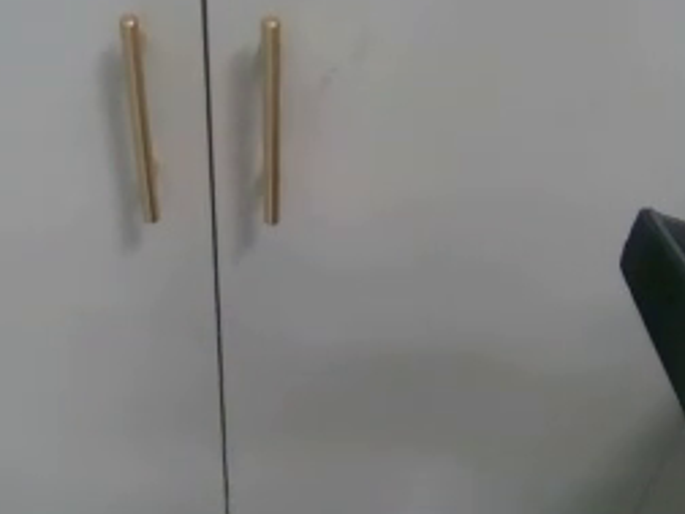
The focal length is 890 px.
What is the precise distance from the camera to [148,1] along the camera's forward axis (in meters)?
0.491

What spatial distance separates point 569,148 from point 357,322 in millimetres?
202

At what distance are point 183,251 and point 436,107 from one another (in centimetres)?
20.1

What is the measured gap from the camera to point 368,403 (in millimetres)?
751

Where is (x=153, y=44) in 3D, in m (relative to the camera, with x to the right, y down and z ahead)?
(-0.112, -0.124, 0.509)

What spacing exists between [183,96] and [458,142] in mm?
178

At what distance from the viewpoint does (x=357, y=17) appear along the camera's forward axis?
20.14 inches

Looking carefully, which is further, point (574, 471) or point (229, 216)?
point (574, 471)

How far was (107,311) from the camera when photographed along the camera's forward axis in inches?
25.64

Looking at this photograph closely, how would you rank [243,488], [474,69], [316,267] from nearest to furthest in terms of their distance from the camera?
[474,69] → [316,267] → [243,488]

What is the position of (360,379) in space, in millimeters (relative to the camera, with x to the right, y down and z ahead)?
(12, 101, 728)

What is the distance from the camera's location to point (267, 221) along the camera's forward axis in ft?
1.939

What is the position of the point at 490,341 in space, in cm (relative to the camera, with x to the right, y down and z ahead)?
(11.3, 6.7, 71.1)

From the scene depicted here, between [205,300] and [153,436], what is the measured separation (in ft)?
0.574

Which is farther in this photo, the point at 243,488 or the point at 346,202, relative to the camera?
the point at 243,488

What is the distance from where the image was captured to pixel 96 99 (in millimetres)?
530

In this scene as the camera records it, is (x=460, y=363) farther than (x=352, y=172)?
Yes

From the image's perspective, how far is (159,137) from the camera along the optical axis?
1.813ft

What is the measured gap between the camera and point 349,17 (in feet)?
1.676

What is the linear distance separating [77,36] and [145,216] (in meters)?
0.124

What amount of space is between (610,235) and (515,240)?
0.217 feet

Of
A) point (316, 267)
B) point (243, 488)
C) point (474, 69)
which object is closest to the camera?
point (474, 69)

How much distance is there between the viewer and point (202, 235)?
0.611m
